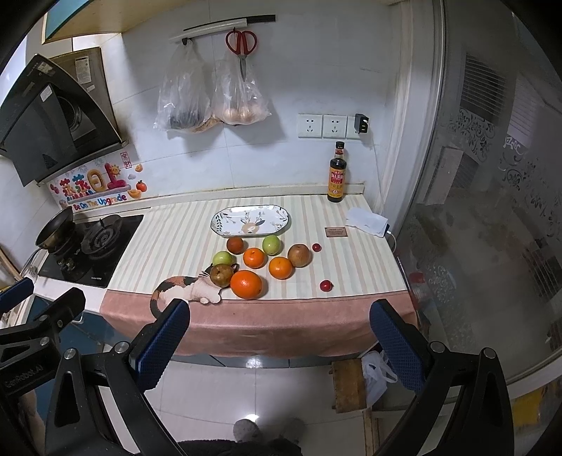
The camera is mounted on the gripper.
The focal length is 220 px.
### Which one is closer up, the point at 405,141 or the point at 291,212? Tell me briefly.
Looks like the point at 405,141.

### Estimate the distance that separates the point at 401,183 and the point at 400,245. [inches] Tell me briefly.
Somewhere around 10.5 in.

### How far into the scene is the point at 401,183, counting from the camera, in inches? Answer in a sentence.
Its depth is about 27.1 in.

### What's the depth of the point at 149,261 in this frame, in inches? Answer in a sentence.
Its depth is about 25.9 in.

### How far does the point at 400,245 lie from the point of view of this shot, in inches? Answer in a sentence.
The depth is 31.8 in.

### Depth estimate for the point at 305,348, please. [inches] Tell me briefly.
22.6 in or so.

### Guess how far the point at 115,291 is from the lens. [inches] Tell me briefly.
22.2 in from the camera.

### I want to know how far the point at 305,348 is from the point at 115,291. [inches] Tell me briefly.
Straight line: 25.4 in.

